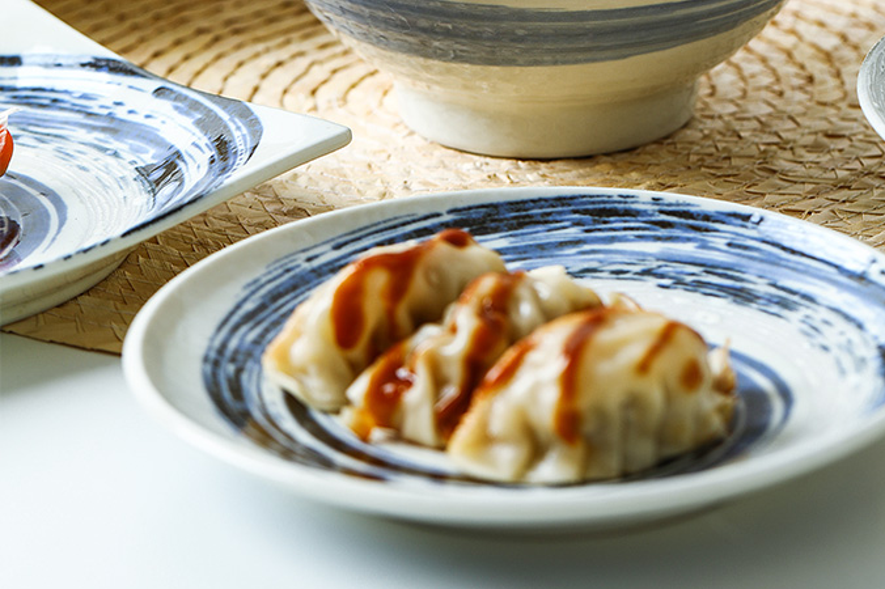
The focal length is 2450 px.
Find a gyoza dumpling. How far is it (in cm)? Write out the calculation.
Position in the image: (596, 401)
Edges: (449, 440), (729, 367)
Apparent span = √((729 − 449)² + (440 − 367)²) = 289 px
Physical span ≈ 6.3 cm
Depth = focal length × physical span / apparent span = 2450 × 6.3 / 289 = 53.4 cm
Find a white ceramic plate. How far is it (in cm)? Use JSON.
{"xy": [647, 248], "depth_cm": 61.6}
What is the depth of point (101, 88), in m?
0.725
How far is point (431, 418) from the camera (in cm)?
54.1
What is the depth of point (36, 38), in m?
0.758
